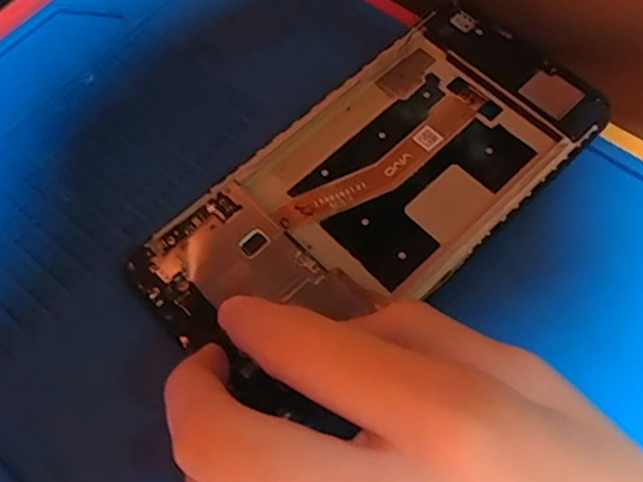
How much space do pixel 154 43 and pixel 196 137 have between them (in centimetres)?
4.8

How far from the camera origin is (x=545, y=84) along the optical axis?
0.188 m

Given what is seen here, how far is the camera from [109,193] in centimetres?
18.7

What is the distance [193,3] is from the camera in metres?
0.223

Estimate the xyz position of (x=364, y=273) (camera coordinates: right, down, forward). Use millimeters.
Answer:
(13, 10, 171)

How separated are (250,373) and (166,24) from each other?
0.139 metres

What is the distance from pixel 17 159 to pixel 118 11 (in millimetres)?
70

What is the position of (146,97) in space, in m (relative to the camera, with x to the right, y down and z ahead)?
(-0.062, -0.051, 0.205)

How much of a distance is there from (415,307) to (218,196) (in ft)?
0.240

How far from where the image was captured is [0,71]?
0.211 meters

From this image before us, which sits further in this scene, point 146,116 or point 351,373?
point 146,116

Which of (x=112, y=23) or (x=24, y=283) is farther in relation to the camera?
(x=112, y=23)

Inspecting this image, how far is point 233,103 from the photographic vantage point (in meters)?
0.201

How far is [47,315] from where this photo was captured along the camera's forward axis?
172 mm

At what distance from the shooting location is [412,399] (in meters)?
0.104

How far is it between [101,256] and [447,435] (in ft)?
0.406

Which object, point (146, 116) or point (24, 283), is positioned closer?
point (24, 283)

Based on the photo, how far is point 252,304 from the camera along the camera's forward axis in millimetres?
146

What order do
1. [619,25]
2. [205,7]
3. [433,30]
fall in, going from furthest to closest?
[619,25] > [205,7] > [433,30]

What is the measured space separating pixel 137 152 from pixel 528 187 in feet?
0.416

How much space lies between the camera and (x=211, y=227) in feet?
0.572

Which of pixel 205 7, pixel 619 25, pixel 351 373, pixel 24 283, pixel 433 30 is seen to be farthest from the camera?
pixel 619 25

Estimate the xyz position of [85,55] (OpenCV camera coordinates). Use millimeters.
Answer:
(-87, -68, 213)
